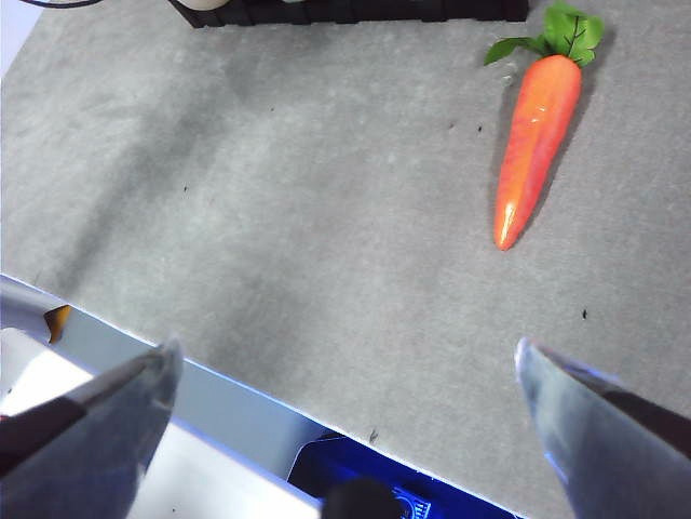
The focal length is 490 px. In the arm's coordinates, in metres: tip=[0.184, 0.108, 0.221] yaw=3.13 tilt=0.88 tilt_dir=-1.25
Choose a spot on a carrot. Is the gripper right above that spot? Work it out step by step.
Carrot: pixel (551, 87)
Going straight down, the gripper lands at: (475, 432)
Offset right in the picture ≈ 0.080 m
Offset up in the picture ≈ 0.218 m
Picture right, in the arm's axes = (cos(yaw), sin(yaw)) = (cos(3.13), sin(3.13)) = (-1.000, 0.012)
Picture up, in the arm's axes = (-sin(yaw), cos(yaw)) = (-0.012, -1.000)
Move = offset right × picture right + offset up × picture up = 0.080 × (-1.000, 0.012) + 0.218 × (-0.012, -1.000) = (-0.083, -0.217) m
New position = tip + move = (0.184, 0.108) + (-0.083, -0.217) = (0.101, -0.109) m
Length of the move = √((-0.083)² + (-0.217)²) = 0.232 m
Lined up (within 0.02 m)? 0.232 ≥ 0.02, so no
